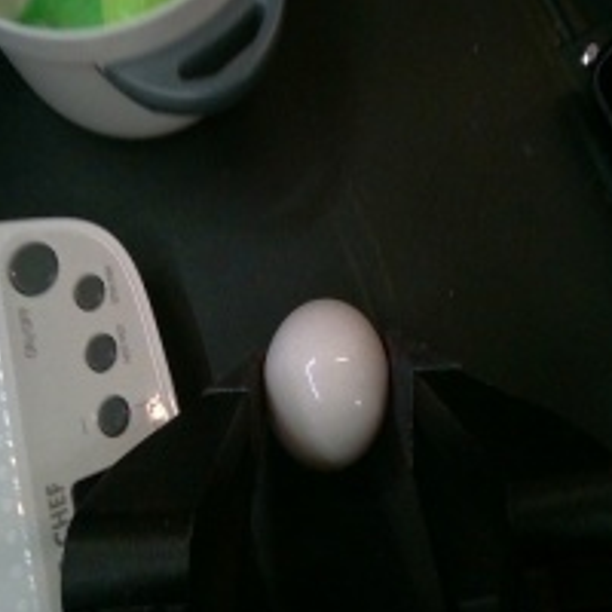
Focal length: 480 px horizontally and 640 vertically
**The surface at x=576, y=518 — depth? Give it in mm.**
71

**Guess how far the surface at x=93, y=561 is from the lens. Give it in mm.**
71

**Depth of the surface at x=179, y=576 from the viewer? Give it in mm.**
70

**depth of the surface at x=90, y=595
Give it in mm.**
70

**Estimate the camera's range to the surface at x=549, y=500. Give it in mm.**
72

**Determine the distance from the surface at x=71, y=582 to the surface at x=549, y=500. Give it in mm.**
71

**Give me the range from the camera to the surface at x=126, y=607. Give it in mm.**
71

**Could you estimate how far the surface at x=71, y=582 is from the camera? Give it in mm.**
70

